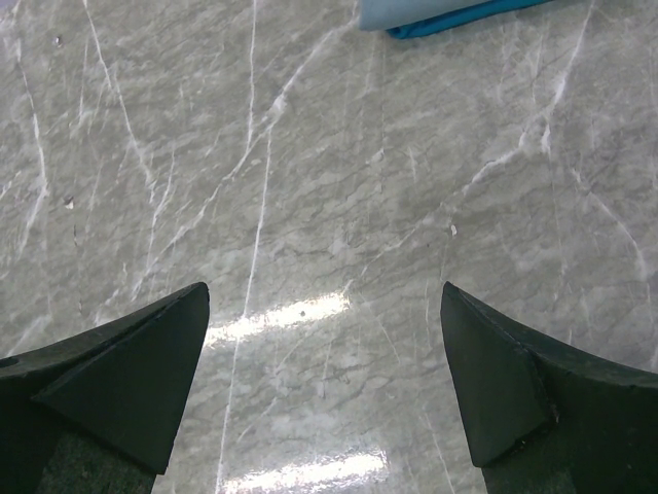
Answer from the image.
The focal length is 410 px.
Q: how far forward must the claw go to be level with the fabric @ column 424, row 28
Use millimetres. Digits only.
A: 254
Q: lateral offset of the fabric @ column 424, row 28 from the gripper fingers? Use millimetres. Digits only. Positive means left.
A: -72
